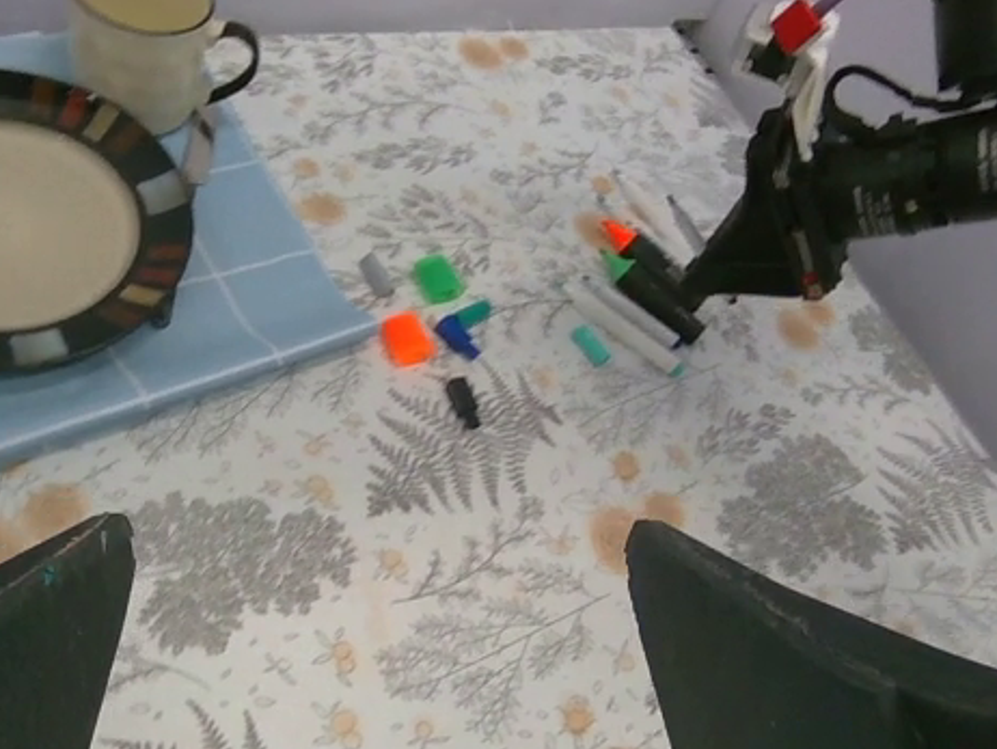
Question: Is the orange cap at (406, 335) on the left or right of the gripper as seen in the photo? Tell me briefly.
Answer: Pretty sure it's right.

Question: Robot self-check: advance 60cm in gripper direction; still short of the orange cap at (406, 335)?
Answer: No

